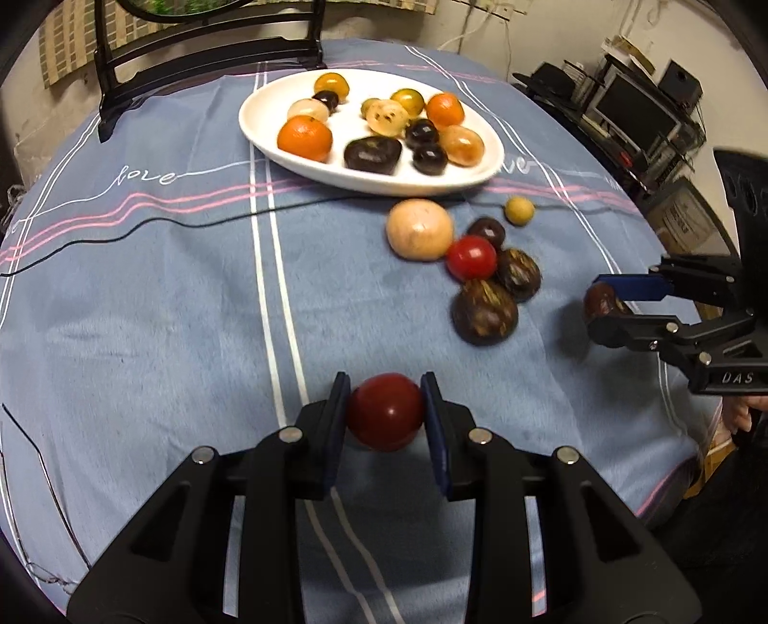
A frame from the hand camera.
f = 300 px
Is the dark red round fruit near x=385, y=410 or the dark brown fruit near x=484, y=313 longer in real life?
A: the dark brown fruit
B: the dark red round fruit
A
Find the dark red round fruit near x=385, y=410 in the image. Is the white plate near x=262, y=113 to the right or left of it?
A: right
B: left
B
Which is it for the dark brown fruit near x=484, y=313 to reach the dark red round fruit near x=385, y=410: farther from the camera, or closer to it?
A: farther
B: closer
B
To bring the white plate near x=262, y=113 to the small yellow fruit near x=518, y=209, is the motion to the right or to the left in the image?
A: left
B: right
B
